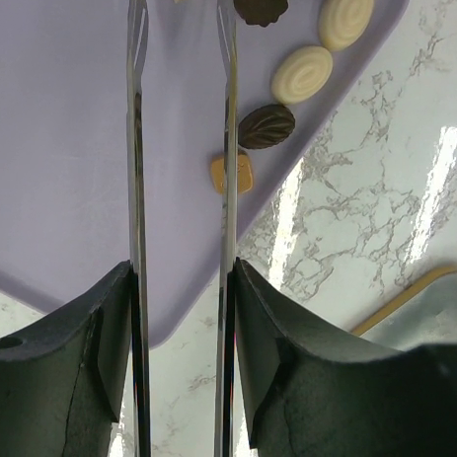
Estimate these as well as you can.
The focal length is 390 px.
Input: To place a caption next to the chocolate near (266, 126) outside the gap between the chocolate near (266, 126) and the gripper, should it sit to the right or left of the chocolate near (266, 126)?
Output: right
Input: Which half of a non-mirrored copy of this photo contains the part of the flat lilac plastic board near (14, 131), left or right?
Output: left
